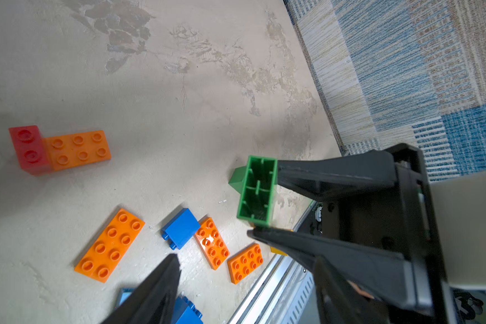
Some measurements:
Q: How far from the tips of my gripper is the blue brick at pixel (183, 226) (inches)?
A: approximately 6.7in
Q: find the forward offset of the orange base brick at pixel (209, 239) from the fingertips along the gripper's axis
[inches]
A: approximately 5.0in
Q: Lateral offset, tool tip to the orange base brick at pixel (209, 239) (inches)?
A: left 2.2in
